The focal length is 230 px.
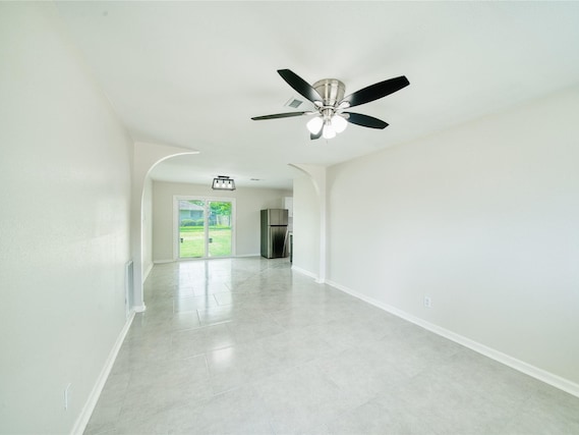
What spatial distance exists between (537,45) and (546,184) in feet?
3.76

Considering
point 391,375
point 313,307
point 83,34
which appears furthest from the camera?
point 313,307

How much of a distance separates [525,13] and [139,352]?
12.5ft

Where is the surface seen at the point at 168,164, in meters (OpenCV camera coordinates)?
(-2.36, -1.05, 4.75)

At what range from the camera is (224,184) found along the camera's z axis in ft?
19.1

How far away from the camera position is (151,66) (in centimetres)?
165

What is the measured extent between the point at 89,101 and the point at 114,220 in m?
1.14

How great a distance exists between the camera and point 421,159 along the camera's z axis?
2842 millimetres

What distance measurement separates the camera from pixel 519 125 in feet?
6.45

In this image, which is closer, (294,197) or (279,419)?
(279,419)

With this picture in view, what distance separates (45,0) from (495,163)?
332cm

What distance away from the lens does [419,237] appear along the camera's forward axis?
288 cm

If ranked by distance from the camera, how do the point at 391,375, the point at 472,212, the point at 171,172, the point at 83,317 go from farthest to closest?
the point at 171,172
the point at 472,212
the point at 391,375
the point at 83,317

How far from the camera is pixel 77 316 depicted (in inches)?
61.0

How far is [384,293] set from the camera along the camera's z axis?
340 centimetres

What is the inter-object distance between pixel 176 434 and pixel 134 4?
2.41 meters

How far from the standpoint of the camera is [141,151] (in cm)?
335

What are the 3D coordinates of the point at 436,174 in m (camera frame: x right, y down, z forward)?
(1.78, -0.52, 2.68)

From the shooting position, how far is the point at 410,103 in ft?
6.56

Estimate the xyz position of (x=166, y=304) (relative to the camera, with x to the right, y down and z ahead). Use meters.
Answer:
(-1.90, 1.35, 3.77)

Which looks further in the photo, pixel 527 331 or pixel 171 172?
pixel 171 172

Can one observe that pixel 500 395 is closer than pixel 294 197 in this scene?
Yes

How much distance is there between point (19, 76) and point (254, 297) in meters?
3.61
